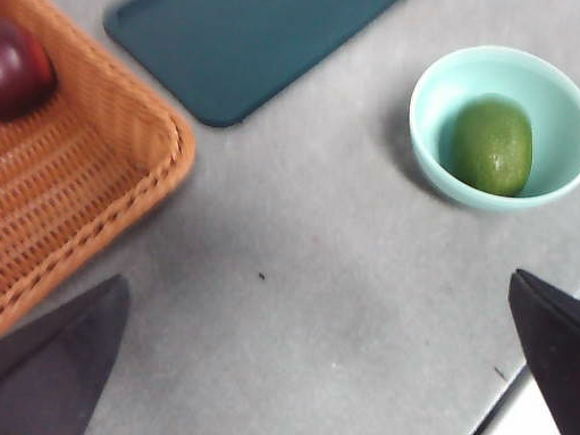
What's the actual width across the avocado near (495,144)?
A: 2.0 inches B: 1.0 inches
A
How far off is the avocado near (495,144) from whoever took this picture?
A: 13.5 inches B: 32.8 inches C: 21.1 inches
A
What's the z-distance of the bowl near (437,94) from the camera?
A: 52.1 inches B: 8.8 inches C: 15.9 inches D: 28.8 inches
C
